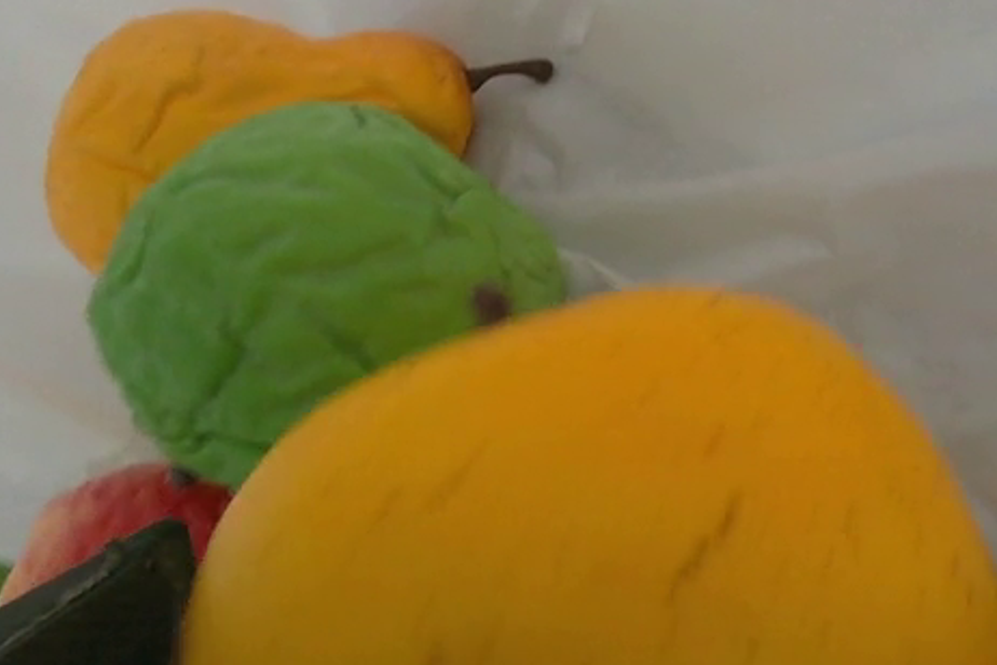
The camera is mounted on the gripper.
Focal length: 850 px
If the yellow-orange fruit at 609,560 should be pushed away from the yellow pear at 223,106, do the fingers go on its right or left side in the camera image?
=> left
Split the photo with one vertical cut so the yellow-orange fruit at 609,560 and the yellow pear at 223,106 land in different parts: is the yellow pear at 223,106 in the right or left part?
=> left
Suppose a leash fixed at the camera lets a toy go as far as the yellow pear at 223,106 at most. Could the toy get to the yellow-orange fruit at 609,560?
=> yes
